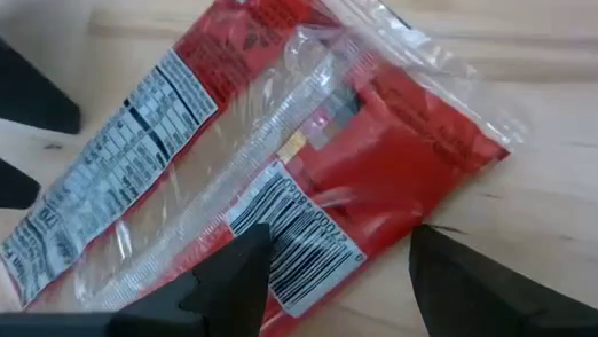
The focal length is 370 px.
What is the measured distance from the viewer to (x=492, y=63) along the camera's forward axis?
10.7cm

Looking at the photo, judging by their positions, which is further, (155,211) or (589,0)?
(155,211)

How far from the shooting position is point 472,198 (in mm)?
104

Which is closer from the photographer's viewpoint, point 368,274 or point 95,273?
point 368,274

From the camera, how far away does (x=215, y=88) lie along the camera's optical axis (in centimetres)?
12.4

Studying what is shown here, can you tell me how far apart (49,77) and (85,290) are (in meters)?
0.104

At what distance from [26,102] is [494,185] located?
0.166 m

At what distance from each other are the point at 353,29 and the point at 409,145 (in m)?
0.042

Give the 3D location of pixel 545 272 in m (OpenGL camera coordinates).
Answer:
(0.065, -0.027, -0.095)

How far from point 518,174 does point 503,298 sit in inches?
1.93

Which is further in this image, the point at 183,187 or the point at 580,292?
the point at 183,187

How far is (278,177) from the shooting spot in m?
0.112

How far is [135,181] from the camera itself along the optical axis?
0.126 meters

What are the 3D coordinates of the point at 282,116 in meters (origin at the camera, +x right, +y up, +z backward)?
(-0.005, 0.016, -0.116)

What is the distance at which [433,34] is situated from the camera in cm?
11.4

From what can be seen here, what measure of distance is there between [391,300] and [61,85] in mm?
168

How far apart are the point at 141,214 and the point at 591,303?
0.134 m

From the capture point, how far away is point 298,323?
0.366 ft

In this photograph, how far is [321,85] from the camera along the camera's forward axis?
11.3cm

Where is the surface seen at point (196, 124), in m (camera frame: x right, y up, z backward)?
(-0.034, 0.015, -0.125)

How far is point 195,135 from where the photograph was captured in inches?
4.92
